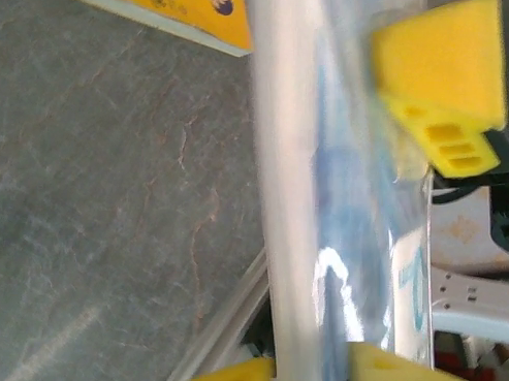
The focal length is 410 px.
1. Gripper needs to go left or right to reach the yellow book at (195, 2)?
Left.
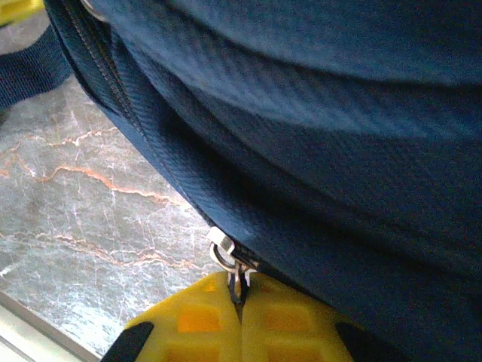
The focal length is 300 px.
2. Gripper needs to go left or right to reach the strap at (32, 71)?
Left.
